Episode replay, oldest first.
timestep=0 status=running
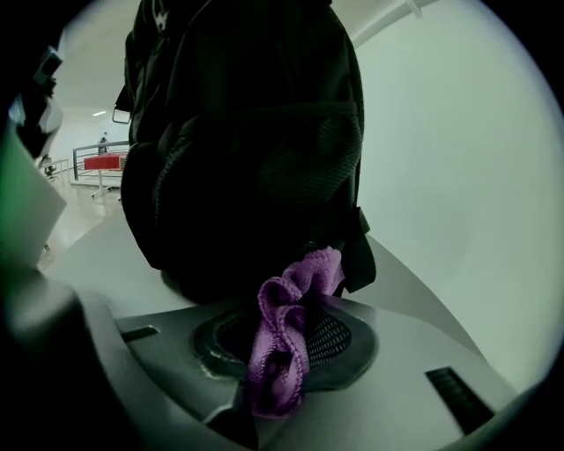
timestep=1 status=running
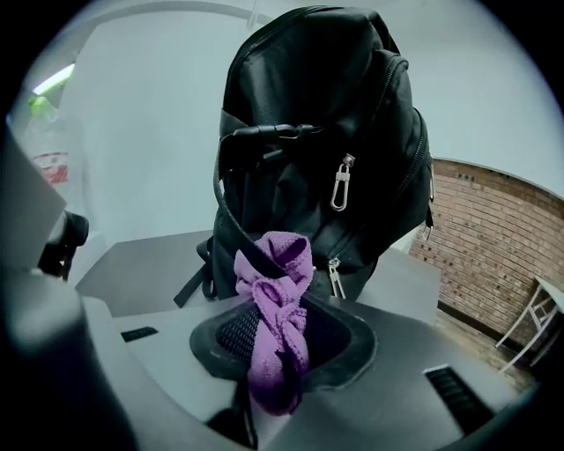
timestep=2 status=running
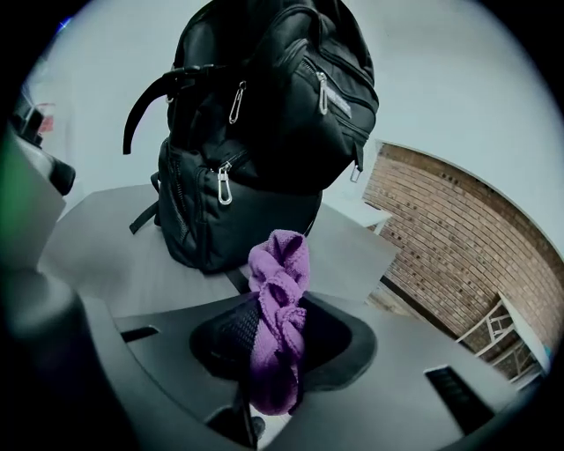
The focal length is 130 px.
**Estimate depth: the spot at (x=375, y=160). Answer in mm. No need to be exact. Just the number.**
1243

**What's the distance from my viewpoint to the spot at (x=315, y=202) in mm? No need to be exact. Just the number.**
277

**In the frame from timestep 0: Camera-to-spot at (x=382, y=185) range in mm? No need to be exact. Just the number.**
445

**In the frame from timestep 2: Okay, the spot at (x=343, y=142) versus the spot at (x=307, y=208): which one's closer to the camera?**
spot at (x=343, y=142)

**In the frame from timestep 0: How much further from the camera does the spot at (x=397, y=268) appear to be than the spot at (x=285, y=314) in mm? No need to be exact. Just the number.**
237

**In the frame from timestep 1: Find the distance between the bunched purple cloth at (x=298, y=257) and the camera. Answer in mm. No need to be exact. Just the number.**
93

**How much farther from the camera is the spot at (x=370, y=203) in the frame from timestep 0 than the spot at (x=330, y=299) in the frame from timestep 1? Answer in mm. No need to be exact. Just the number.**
415

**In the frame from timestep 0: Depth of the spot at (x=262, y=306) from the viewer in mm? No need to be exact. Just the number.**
81

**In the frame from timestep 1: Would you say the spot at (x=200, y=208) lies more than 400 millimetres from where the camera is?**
Yes

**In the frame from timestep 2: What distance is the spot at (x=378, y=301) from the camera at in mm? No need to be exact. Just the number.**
1078

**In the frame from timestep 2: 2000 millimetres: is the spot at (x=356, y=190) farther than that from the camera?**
No

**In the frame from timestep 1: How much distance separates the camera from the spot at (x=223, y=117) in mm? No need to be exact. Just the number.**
91

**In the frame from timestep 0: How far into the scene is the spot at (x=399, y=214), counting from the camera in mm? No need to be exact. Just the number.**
372

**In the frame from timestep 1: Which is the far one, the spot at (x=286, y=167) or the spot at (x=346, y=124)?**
spot at (x=286, y=167)

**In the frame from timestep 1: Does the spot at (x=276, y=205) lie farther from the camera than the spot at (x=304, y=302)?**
Yes

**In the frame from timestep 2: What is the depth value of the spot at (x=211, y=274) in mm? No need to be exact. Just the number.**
200

